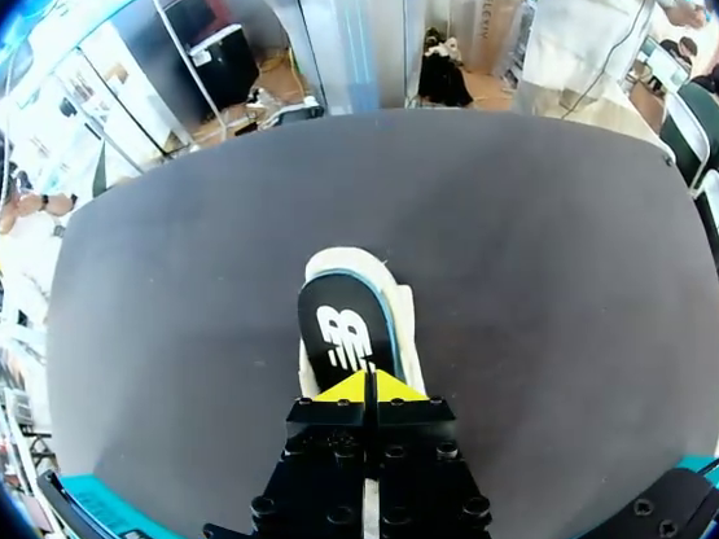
Query: depth of the insole at column 342, row 332
In inches, please. Format: JSON
Result: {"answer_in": 6.8}
Query: Please verify whether the lens is less than 5 inches from the surface at column 244, row 299. Format: JSON
Result: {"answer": false}
Query: Camera-to-surface at column 399, row 363 range? In inches, please. Format: JSON
Result: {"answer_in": 6.5}
Query: Report the depth value at the surface at column 171, row 131. In inches, please. Format: JSON
Result: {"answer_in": 56.2}
Query: So how far away from us is the surface at column 158, row 246 in this picture? In inches, please. Format: JSON
Result: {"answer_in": 13.4}
Query: Range to the surface at column 400, row 139? In inches, please. Format: JSON
Result: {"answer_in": 13.4}
Query: the depth at the surface at column 412, row 271? In inches, please. Format: JSON
Result: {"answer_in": 11.0}
Query: I want to know how far the surface at column 445, row 60 is from the camera. In inches, please. Format: JSON
Result: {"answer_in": 50.3}
